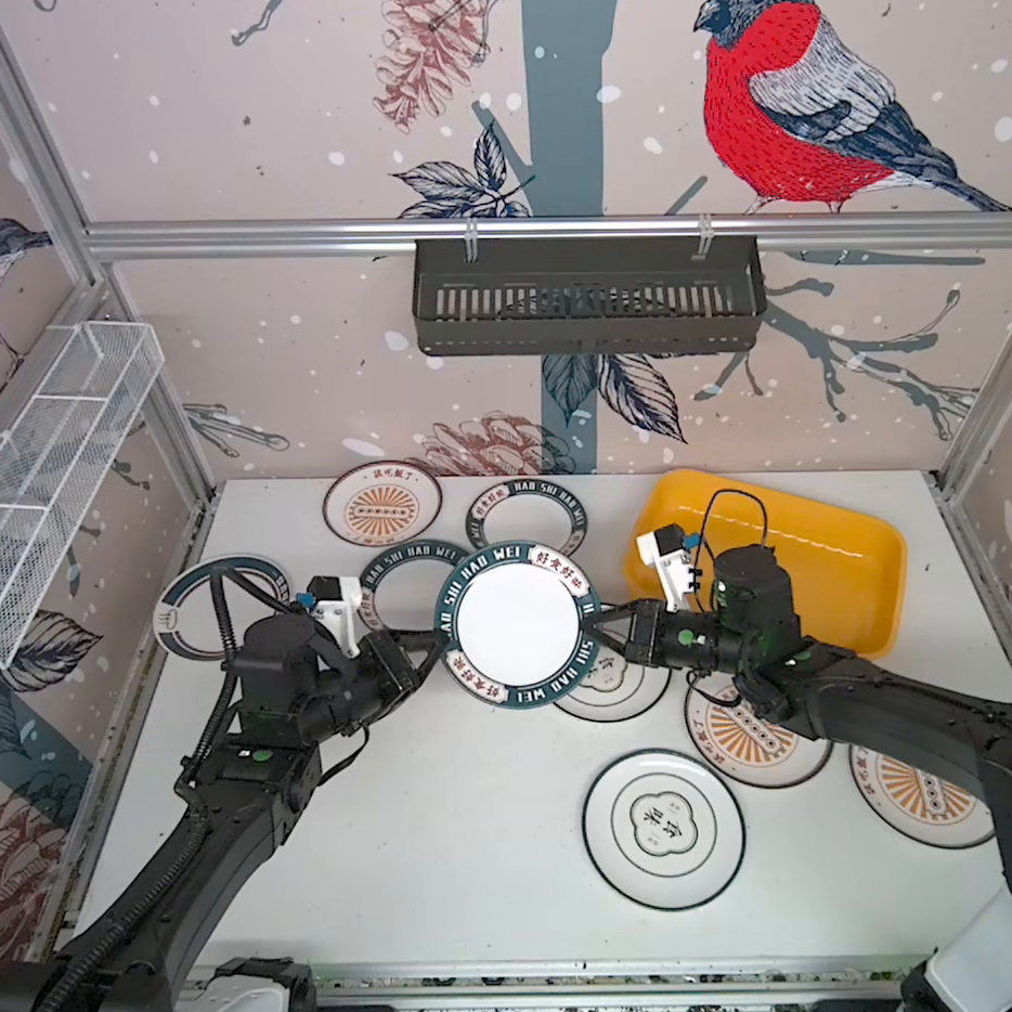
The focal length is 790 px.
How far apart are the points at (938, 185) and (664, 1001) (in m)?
0.956
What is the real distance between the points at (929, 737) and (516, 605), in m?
0.429
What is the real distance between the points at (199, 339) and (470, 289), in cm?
40.1
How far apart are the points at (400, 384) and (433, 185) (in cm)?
29.1
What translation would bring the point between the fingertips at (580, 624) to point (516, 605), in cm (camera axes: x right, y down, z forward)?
-6.9, -2.1, -0.1
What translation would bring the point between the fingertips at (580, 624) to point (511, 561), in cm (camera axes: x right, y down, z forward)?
-7.4, -6.8, 0.7
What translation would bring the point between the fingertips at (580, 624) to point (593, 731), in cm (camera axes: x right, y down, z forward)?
2.2, 14.1, 10.7
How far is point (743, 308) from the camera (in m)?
0.939
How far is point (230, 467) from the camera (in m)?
1.241
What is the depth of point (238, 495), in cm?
122.5
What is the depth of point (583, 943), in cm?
81.0
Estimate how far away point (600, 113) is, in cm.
87.7
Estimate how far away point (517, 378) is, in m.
1.145
